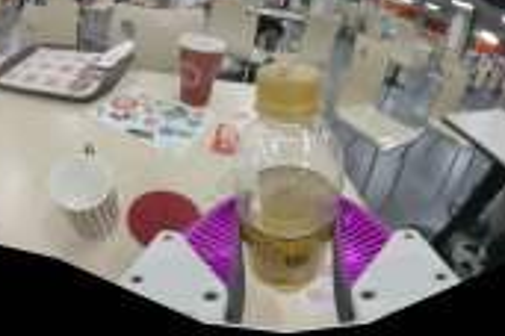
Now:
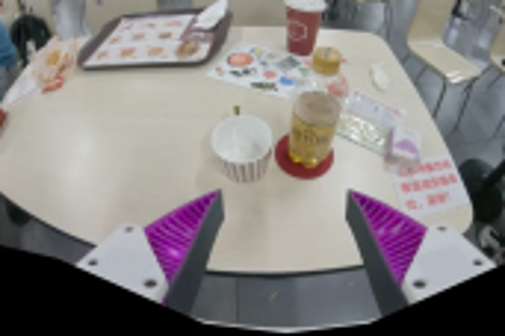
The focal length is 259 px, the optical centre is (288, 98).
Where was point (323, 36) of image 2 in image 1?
[223, 87]
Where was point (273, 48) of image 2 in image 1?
[164, 95]
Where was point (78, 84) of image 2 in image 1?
out of view
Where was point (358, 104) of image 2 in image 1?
[250, 164]
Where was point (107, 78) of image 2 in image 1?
[9, 98]
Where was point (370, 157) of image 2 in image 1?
hidden
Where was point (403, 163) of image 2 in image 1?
hidden
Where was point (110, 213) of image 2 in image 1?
out of view
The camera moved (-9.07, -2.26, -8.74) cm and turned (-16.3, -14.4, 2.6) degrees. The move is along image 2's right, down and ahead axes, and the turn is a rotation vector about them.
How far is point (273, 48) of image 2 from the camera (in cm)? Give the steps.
In image 1: (164, 95)
Lens distortion: too large to triangulate
Depth ≈ 59.7 cm
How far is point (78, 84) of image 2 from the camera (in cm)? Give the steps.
In image 1: out of view, so can't triangulate
Depth ≈ 45.9 cm
